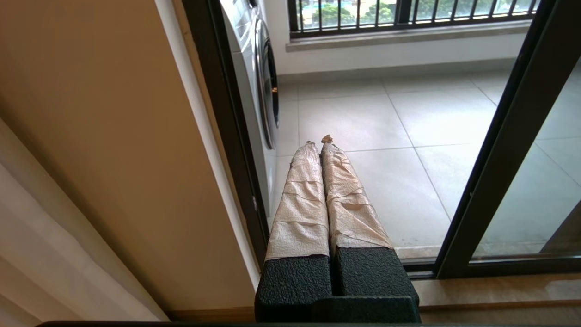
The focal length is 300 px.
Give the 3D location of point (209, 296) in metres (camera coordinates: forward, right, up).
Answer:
(0.919, -0.250, -0.413)

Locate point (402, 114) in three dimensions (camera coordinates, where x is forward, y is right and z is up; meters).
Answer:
(1.895, 0.711, 0.305)

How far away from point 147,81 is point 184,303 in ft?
2.565

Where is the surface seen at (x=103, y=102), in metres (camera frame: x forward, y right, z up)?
(0.462, -0.287, 0.094)

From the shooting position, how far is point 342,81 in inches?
90.80

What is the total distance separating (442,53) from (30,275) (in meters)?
2.566

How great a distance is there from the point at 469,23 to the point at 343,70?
3.314 ft

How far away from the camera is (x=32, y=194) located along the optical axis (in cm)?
49.6

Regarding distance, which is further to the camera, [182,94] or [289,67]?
[289,67]

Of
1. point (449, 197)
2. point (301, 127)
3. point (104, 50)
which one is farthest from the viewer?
point (301, 127)

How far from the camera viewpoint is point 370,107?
1990mm

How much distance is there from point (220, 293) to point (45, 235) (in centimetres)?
51.5

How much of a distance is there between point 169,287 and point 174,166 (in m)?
0.523

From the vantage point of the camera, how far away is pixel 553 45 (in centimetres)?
49.5

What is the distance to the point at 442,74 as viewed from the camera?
231.8 centimetres

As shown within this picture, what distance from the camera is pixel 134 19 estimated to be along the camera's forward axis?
37.6 cm

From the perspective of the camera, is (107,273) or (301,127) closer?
(107,273)

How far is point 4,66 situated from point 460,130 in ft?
6.264

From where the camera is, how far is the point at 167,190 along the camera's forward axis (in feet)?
1.943

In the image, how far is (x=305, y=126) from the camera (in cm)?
187.8

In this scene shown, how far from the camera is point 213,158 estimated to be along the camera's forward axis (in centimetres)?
55.8

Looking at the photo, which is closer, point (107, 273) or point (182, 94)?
point (182, 94)

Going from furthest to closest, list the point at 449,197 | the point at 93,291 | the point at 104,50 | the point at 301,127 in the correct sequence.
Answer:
1. the point at 301,127
2. the point at 449,197
3. the point at 93,291
4. the point at 104,50
